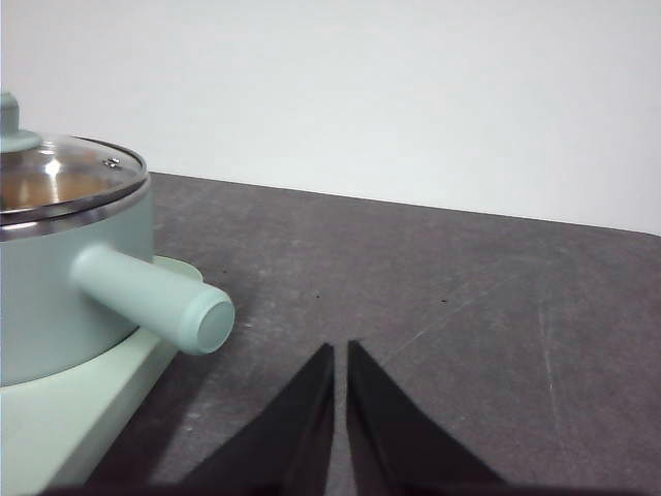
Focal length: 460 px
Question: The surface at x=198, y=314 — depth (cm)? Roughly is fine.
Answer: 20 centimetres

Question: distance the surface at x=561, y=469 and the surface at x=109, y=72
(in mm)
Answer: 765 millimetres

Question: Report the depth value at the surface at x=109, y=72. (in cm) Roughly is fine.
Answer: 72 centimetres

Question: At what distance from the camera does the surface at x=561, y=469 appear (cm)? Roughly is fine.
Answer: 29 centimetres

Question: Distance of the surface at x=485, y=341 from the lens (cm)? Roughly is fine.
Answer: 42 centimetres

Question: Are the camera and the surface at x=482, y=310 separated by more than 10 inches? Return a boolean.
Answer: true

